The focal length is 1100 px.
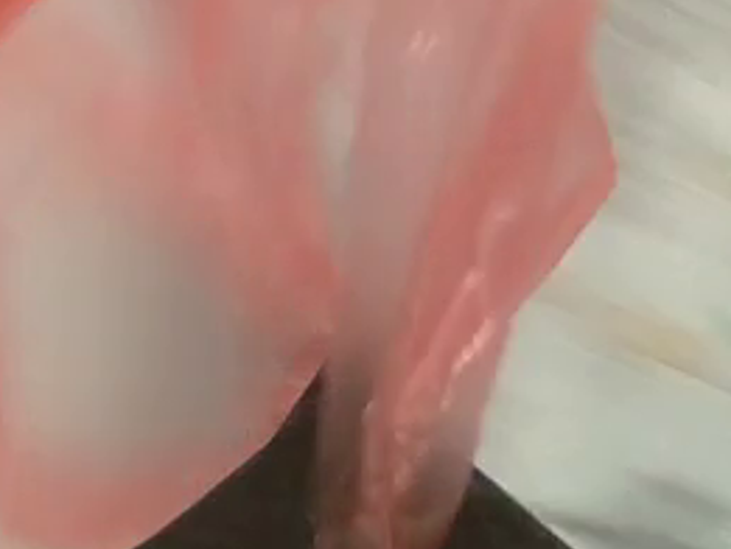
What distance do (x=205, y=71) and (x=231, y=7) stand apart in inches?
0.64

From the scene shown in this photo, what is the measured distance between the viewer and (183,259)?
0.874 ft

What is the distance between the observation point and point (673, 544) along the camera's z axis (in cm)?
25.9

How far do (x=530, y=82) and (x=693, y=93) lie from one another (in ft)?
0.12

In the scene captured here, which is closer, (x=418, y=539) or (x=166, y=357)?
(x=418, y=539)

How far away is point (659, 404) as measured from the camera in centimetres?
25.7

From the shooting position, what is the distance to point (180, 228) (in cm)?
26.5

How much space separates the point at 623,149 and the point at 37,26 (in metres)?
0.14

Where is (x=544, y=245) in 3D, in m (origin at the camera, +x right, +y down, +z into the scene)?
(0.042, -0.007, 0.260)

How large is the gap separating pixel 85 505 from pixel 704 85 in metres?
0.18

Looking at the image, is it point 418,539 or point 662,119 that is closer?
point 418,539

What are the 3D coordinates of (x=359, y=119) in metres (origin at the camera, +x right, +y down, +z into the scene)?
(-0.001, -0.037, 0.261)

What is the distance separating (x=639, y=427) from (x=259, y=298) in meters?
0.10

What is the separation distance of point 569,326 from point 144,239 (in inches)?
4.10

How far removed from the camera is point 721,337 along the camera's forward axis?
25.2 centimetres

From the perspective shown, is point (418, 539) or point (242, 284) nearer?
point (418, 539)

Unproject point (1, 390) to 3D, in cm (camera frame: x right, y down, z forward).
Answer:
(-8.8, 2.8, 26.6)

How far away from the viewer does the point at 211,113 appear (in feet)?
0.86

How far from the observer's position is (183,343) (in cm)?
26.8

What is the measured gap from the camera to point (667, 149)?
0.825 feet

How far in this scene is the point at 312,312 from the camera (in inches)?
10.44
